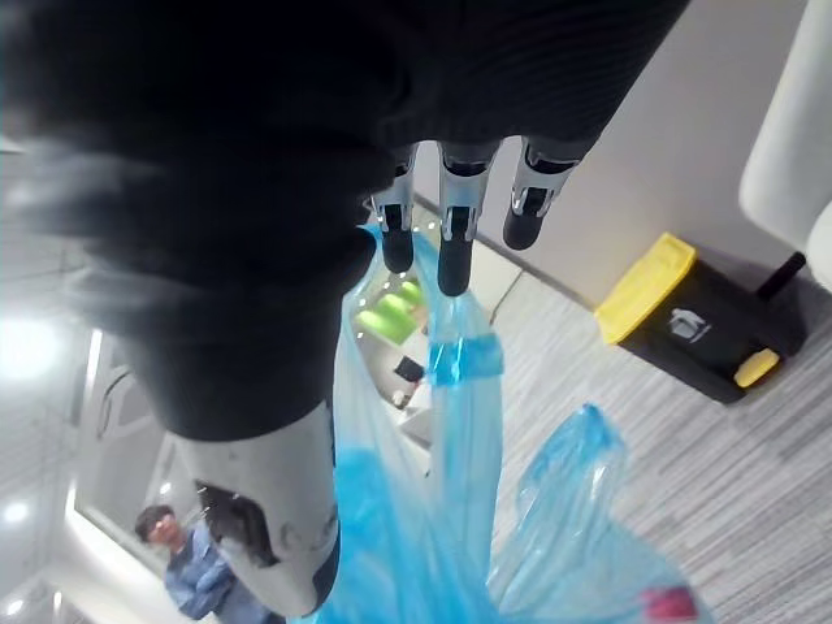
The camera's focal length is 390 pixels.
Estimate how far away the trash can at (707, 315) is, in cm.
106.7
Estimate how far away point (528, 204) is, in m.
0.15
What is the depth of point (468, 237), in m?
0.15
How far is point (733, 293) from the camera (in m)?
1.08
